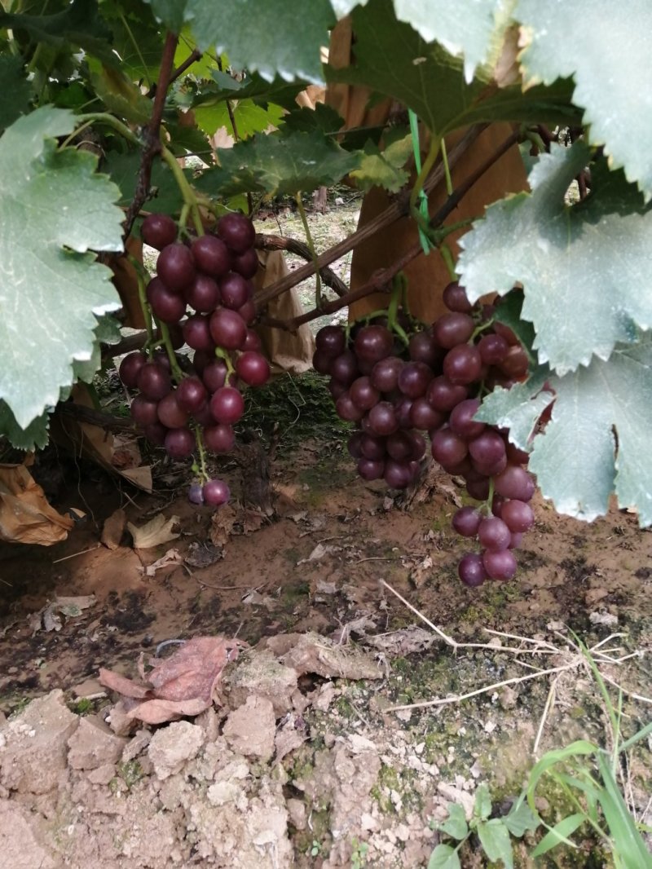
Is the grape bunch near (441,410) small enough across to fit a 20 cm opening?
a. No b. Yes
b
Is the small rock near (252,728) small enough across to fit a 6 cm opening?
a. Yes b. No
a
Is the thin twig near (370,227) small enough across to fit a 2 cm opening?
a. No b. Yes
b
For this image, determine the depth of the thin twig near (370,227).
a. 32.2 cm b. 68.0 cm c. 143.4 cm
b
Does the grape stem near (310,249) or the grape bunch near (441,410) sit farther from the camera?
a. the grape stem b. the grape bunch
a
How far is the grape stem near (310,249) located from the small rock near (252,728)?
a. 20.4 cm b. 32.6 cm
b
